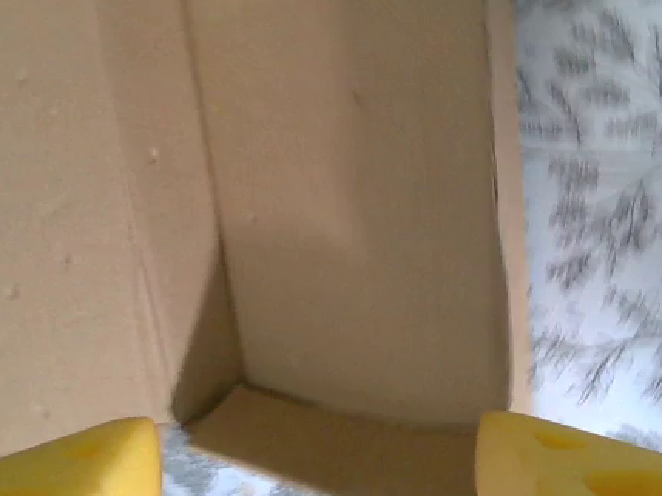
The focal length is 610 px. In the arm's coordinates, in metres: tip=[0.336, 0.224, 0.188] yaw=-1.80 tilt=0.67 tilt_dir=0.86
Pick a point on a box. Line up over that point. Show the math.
Box: pixel (168, 146)
Spot straight below the gripper: (573, 247)
Gap right in the picture ≈ -0.183 m
Gap up in the picture ≈ 0.040 m
Picture right, in the arm's axes = (cos(yaw), sin(yaw)) = (cos(-1.80), sin(-1.80)) = (-0.227, -0.974)
Picture up, in the arm's axes = (-sin(yaw), cos(yaw)) = (0.974, -0.227)
Move = gap right * picture right + gap up * picture up = -0.183 * (-0.227, -0.974) + 0.040 * (0.974, -0.227) = (0.081, 0.169) m
New position = tip + move = (0.336, 0.224) + (0.081, 0.169) = (0.417, 0.393) m
Distance to move = sqrt(0.081^2 + 0.169^2) = 0.187 m
Lined up before the move (within 0.02 m)? 0.187 >= 0.02, so no
